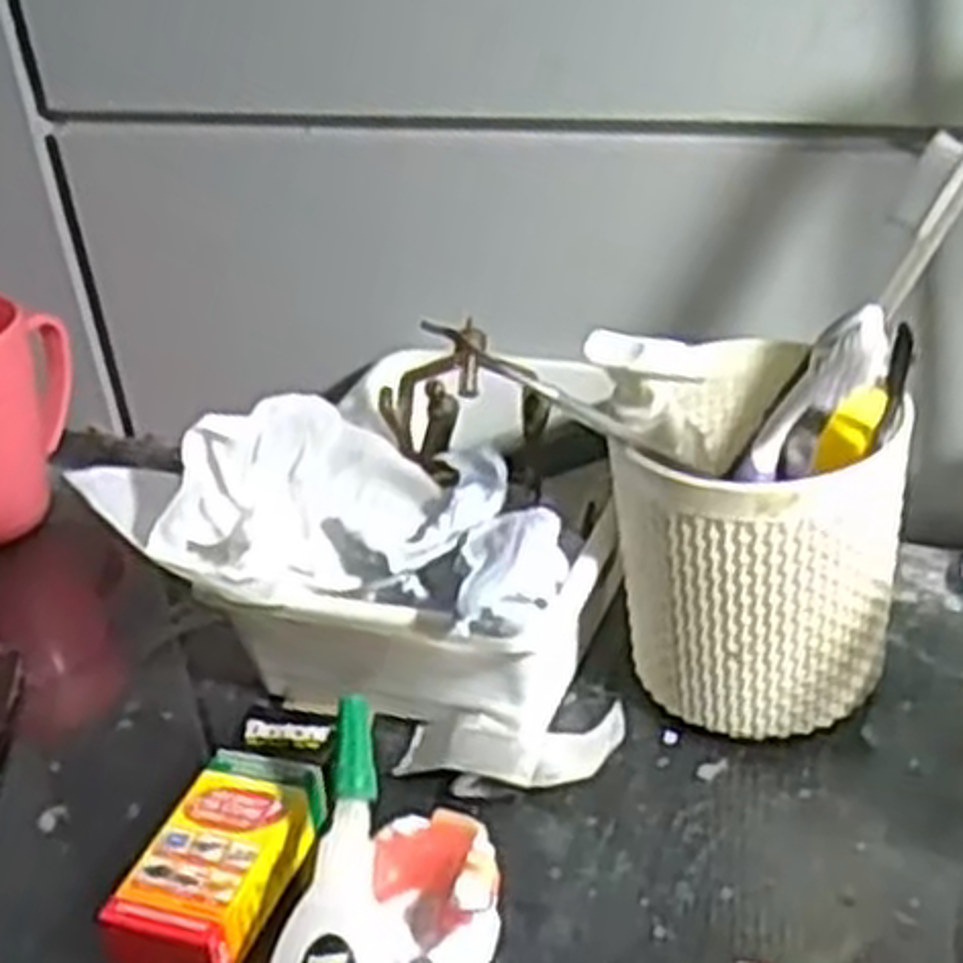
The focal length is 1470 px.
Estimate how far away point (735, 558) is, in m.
0.463
